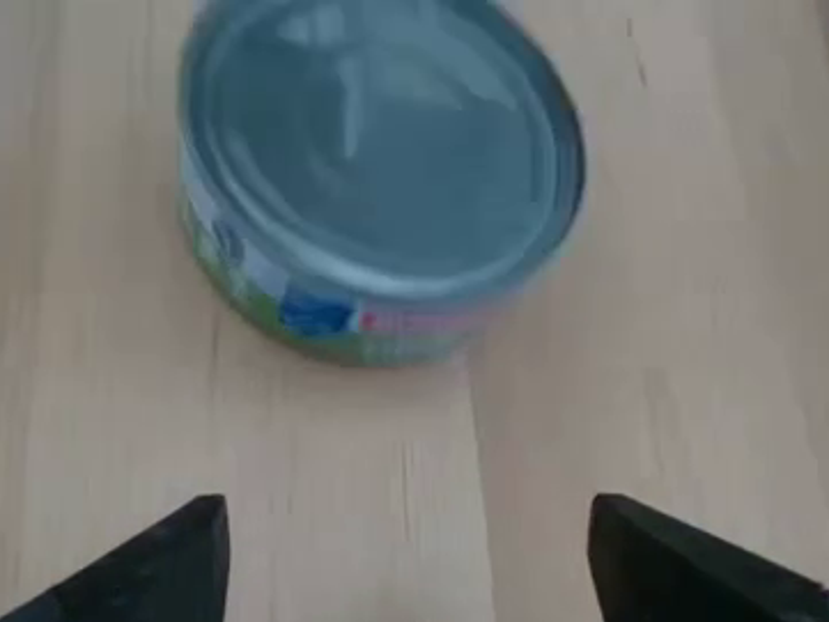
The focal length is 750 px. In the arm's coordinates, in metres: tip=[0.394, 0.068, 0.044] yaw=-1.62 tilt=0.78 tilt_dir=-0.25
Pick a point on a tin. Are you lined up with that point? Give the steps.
Tin: pixel (382, 141)
Where the gripper would land if lowered vertically: (344, 594)
Error right in the image: about 0.000 m
Error up in the image: about 0.084 m
Image right, in the arm's axes = (cos(yaw), sin(yaw)) = (cos(-1.62), sin(-1.62)) = (-0.049, -0.999)
Image up, in the arm's axes = (-sin(yaw), cos(yaw)) = (0.999, -0.049)
Move = error right * image right + error up * image up = 0.000 * (-0.049, -0.999) + 0.084 * (0.999, -0.049) = (0.084, -0.004) m
Goal = tip + move = (0.394, 0.068) + (0.084, -0.004) = (0.478, 0.064) m
Distance to move = sqrt(0.084^2 + (-0.004)^2) = 0.084 m
Lined up (within 0.02 m)? 0.084 >= 0.02, so no
